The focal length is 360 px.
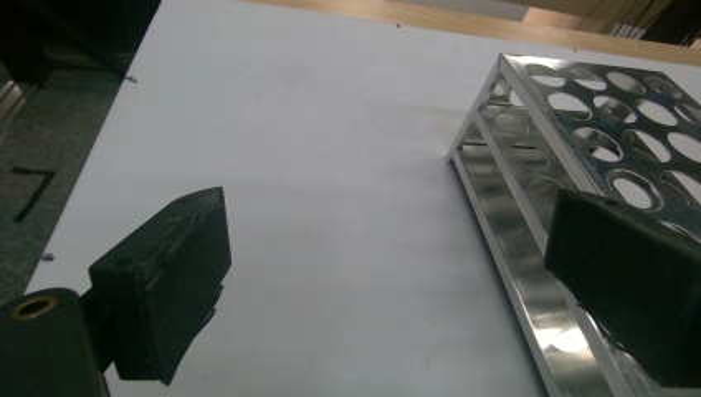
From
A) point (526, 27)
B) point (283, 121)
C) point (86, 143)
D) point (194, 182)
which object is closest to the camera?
point (194, 182)

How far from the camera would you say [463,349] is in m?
0.15

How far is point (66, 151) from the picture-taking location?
1.00 metres

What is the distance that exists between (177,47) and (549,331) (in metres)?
0.28

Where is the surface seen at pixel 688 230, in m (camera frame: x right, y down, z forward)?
(0.109, 0.010, 0.115)

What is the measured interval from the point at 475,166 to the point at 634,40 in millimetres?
477

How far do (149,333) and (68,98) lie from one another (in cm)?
140.8

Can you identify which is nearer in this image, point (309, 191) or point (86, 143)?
point (309, 191)

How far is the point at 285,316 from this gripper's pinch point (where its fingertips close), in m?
0.07

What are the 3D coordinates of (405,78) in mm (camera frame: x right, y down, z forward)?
(43, -94, 280)

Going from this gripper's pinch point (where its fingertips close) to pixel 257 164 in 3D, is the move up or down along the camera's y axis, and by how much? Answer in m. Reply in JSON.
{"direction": "up", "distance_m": 0.021}

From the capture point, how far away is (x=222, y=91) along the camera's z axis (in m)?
0.23

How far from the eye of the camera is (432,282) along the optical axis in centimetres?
17.1

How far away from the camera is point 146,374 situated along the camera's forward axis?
63mm

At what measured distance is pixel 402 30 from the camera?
333 millimetres

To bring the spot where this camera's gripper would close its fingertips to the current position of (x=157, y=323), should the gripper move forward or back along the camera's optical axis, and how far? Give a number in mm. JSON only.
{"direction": "back", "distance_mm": 49}

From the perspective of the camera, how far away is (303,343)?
142 millimetres

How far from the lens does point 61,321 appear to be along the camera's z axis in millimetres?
54

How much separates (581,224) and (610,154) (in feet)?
0.23

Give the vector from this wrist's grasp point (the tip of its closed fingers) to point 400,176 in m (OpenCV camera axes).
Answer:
(0.020, -0.015, 0.100)

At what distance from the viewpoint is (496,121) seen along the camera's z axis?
18.8 cm

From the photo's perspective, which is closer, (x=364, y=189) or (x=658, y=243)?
(x=658, y=243)

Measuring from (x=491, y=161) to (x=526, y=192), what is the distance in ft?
0.18

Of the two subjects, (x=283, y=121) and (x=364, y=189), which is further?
(x=283, y=121)

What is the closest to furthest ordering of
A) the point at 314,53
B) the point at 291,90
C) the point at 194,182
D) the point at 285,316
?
1. the point at 285,316
2. the point at 194,182
3. the point at 291,90
4. the point at 314,53

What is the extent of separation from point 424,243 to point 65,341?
6.09 inches

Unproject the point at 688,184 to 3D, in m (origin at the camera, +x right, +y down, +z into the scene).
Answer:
(0.126, -0.005, 0.132)
